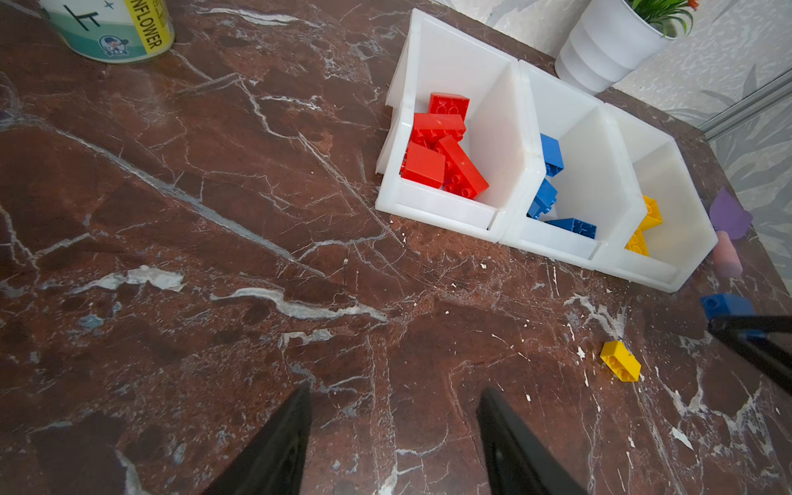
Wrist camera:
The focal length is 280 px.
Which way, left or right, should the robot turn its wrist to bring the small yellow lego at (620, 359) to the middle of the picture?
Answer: Right
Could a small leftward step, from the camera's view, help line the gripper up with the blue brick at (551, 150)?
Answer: No
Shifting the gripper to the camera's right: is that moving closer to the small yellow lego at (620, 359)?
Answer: Yes
